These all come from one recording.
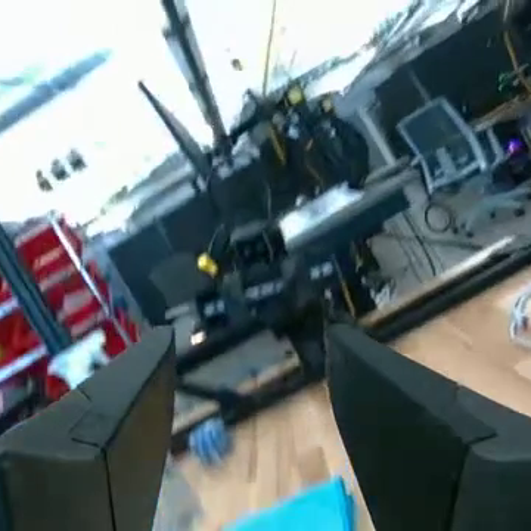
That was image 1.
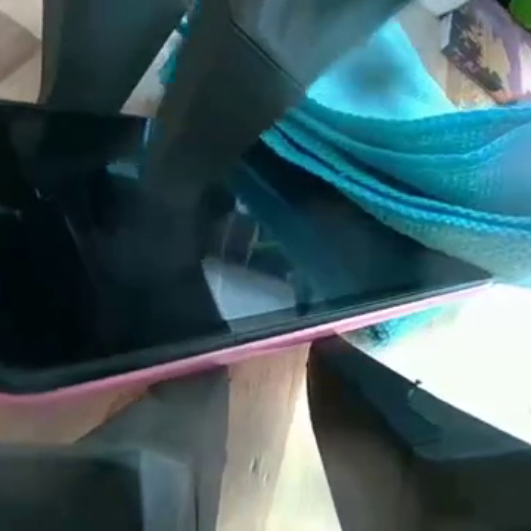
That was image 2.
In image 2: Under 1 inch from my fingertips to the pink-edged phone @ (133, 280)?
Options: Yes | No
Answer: No
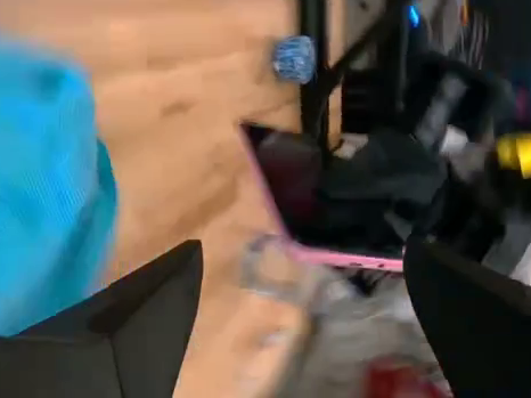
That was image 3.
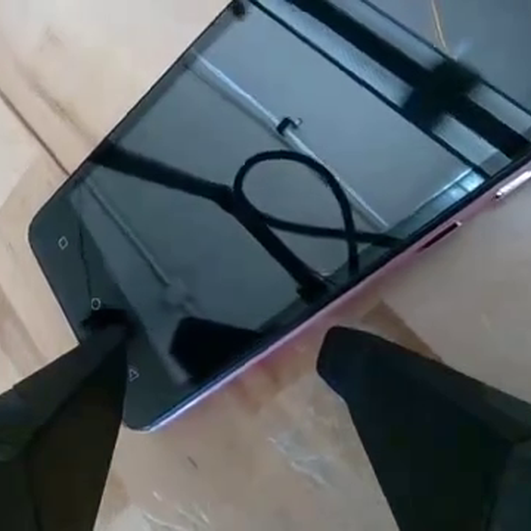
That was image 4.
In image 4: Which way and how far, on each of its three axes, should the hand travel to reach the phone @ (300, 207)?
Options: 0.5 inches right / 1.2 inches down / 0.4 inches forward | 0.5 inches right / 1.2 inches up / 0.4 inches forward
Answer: 0.5 inches right / 1.2 inches up / 0.4 inches forward
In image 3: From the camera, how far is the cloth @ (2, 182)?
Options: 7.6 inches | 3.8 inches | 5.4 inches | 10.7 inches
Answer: 7.6 inches
